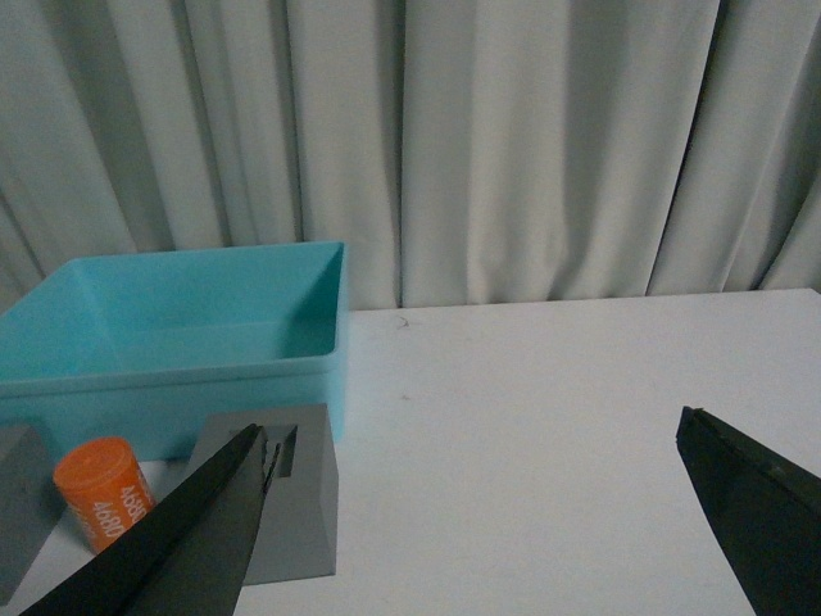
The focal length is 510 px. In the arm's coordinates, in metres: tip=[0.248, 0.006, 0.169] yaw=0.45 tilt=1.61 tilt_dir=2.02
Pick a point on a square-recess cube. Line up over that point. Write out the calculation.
Square-recess cube: pixel (293, 510)
Where the gripper would land: below the image
Gap right in the image ≈ -0.087 m
Gap up in the image ≈ 0.139 m
Image right, in the arm's axes = (cos(yaw), sin(yaw)) = (cos(0.45), sin(0.45)) = (0.900, 0.435)
Image up, in the arm's axes = (-sin(yaw), cos(yaw)) = (-0.435, 0.900)
Move = gap right · image right + gap up · image up = -0.087 · (0.900, 0.435) + 0.139 · (-0.435, 0.900) = (-0.139, 0.087) m
New position = tip + move = (0.248, 0.006) + (-0.139, 0.087) = (0.109, 0.093) m
Length of the move = √((-0.139)² + 0.087²) = 0.164 m
Lined up already (within 0.02 m)? 0.164 ≥ 0.02, so no
